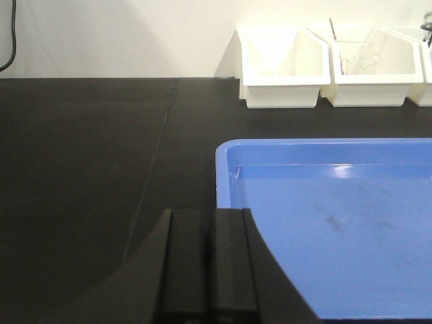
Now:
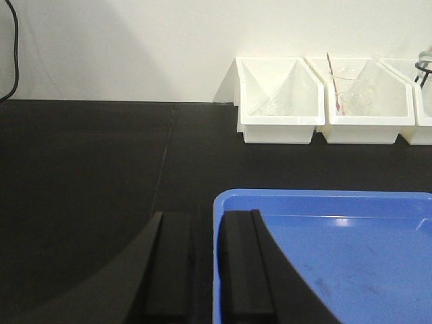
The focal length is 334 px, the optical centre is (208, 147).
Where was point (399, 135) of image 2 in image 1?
[407, 98]
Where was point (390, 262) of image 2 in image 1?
[406, 201]
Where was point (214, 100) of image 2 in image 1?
[215, 75]
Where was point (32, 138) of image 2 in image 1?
[29, 108]
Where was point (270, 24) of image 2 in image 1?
out of view
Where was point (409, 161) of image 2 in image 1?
[419, 119]
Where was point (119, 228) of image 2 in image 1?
[117, 179]
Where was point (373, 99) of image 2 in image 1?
[379, 64]
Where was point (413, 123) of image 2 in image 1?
[421, 81]
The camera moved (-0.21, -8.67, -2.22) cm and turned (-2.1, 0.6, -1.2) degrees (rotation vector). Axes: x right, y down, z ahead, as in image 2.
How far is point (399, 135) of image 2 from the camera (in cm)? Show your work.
In image 1: (407, 98)
Lens distortion: small
Without the rotation = (407, 98) rotated by (2.1, -0.6, 1.2) degrees = (405, 90)
Parallax in y = 90 - 135 = -45 px
Pixels from centre = 90 - 147 = -57 px
Depth = (focal length * move down - pixels from centre * move ahead) / parallax = (334 * (-8.67) - (-57) * (-2.22)) / (-45) = (-2895.78 - 126.54) / (-45) = -3022.32 / (-45) = 67.2 cm
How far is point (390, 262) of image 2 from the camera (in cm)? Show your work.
In image 1: (406, 201)
Lens distortion: small
Without the rotation = (406, 201) rotated by (2.1, -0.6, 1.2) degrees = (399, 192)
Parallax in y = 192 - 262 = -70 px
Pixels from centre = 192 - 147 = 45 px
Depth = (focal length * move down - pixels from centre * move ahead) / parallax = (334 * (-8.67) - 45 * (-2.22)) / (-70) = (-2895.78 - (-99.9)) / (-70) = -2795.88 / (-70) = 39.9 cm
